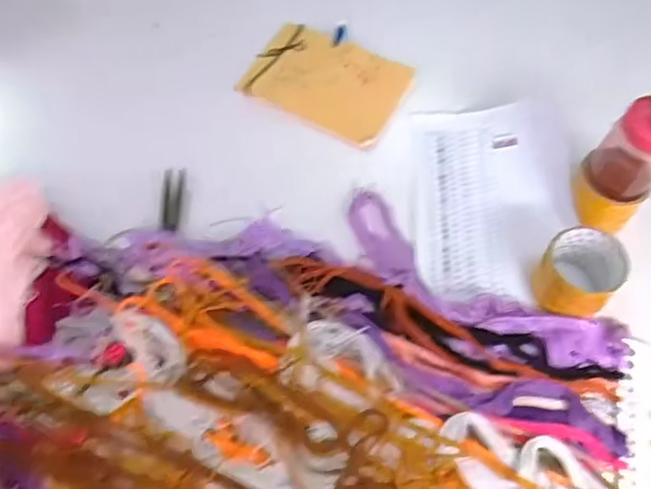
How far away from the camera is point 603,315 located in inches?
28.46

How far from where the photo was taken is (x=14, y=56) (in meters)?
0.935

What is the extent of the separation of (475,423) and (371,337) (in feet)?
0.433

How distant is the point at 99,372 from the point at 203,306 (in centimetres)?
12.1

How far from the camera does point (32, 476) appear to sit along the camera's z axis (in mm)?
591

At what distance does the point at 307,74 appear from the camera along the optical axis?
0.893m

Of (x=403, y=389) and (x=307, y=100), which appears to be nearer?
(x=403, y=389)

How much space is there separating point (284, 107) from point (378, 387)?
421 mm

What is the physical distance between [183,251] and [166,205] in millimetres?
78

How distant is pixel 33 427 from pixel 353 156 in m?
0.483

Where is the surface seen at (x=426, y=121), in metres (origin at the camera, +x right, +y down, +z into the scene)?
(0.137, -0.166, 0.857)

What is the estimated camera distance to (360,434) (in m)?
0.605

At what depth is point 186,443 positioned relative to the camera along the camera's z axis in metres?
0.601

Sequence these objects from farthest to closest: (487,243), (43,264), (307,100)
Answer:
1. (307,100)
2. (487,243)
3. (43,264)

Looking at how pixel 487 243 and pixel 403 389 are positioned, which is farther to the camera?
pixel 487 243

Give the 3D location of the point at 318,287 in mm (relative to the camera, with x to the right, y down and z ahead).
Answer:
(-8, 47, 685)

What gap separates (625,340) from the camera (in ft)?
2.282

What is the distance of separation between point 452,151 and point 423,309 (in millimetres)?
260

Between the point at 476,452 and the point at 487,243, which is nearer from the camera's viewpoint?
the point at 476,452

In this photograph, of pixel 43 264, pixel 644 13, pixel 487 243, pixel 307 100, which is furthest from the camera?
pixel 644 13

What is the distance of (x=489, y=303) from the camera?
72.3cm

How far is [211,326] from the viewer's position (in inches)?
25.58

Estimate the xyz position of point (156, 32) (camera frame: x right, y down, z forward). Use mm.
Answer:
(-247, -309, 921)
